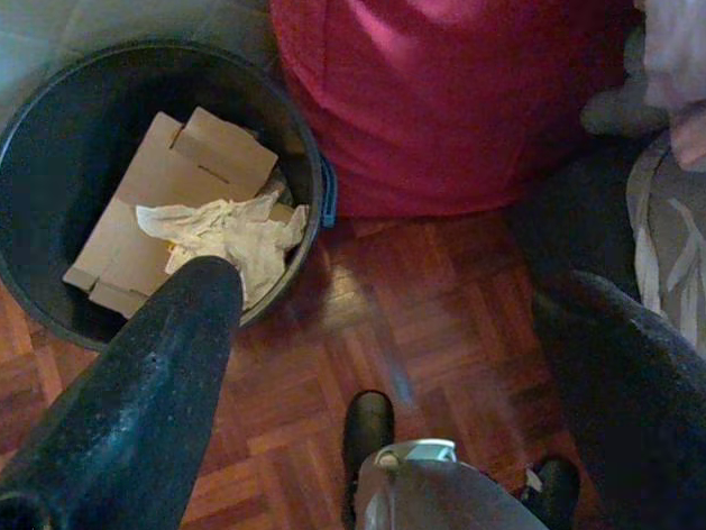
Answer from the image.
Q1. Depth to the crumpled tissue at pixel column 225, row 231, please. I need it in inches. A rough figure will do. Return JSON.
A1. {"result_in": 20}

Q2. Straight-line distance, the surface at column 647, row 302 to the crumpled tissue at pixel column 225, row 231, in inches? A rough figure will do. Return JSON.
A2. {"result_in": 17}

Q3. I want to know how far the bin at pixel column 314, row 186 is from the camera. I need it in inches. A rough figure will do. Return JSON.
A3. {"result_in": 16}

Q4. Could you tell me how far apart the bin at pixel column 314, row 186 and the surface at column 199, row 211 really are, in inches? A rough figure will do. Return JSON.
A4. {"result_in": 7}

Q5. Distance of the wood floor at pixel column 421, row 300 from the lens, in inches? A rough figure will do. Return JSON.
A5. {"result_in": 26}

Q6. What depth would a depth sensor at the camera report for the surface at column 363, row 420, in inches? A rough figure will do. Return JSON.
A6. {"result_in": 23}

